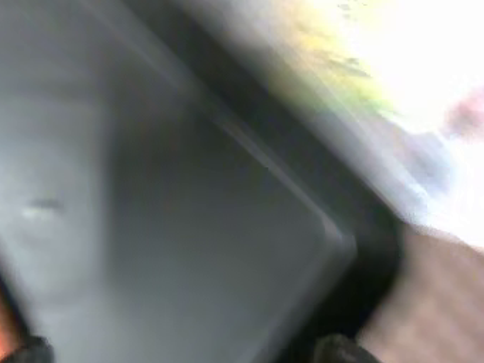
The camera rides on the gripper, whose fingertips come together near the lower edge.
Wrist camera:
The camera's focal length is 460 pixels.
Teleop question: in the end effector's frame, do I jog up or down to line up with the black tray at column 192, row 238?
Down.

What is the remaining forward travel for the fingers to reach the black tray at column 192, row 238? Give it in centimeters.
11.0 centimeters forward.

